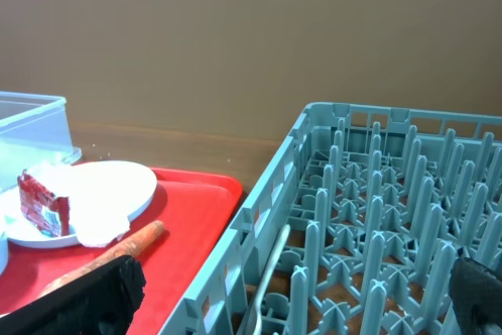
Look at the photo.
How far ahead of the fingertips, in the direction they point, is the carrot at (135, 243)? 7.9 inches.
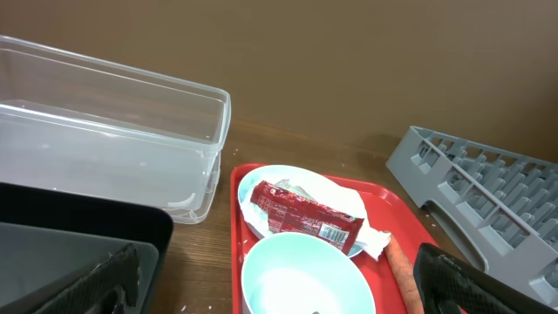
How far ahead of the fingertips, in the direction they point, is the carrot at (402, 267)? 6.7 inches.
